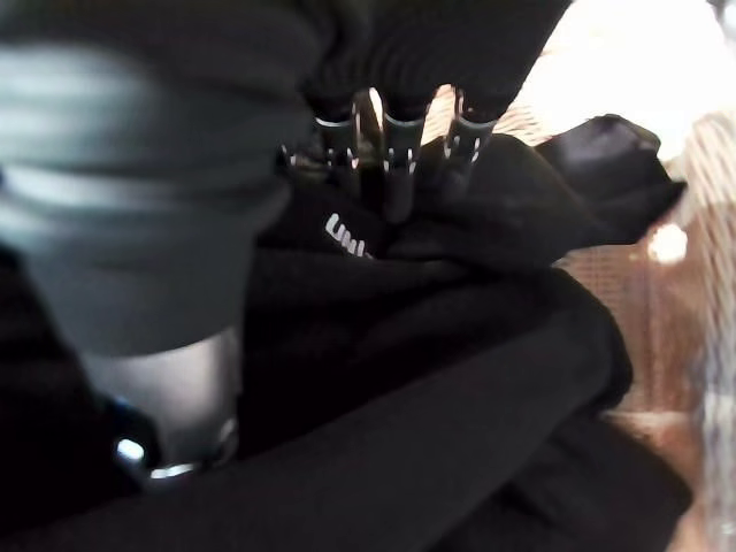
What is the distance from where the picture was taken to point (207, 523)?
0.069m

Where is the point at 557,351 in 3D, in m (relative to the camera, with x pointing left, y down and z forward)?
(-0.074, 0.021, 0.131)

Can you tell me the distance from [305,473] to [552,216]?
0.168 metres

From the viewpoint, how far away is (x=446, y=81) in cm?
8.2

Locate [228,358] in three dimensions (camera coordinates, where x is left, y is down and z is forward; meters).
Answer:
(0.026, 0.014, 0.079)

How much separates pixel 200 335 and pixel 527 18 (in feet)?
0.276

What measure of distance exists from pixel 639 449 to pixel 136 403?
0.194 meters

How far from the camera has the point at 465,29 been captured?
0.068 meters

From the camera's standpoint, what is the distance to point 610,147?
0.208 metres

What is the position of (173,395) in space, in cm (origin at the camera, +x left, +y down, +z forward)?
(3.6, 2.1, 7.4)

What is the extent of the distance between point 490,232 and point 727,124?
0.486 feet

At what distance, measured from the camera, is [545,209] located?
18.0 centimetres

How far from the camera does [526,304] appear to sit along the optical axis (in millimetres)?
161

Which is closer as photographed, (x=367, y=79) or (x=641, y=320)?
(x=367, y=79)

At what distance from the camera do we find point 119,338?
6.4 cm

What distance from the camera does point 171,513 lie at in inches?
2.71

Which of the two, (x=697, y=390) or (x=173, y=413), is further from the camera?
(x=697, y=390)

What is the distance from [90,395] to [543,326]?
0.159 metres

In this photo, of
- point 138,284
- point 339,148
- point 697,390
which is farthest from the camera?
point 697,390

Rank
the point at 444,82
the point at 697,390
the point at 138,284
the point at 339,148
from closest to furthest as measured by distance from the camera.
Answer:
the point at 138,284 < the point at 444,82 < the point at 339,148 < the point at 697,390

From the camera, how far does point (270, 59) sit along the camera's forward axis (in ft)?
0.166

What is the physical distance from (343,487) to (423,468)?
0.022m

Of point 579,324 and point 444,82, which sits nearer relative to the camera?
point 444,82
